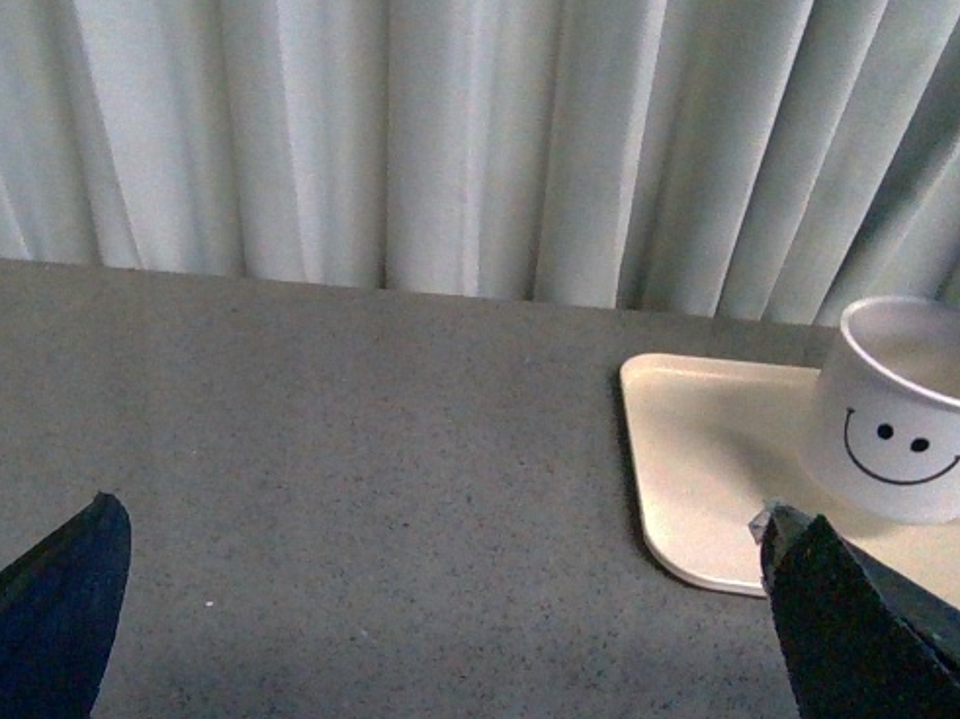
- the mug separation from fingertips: 36 centimetres.
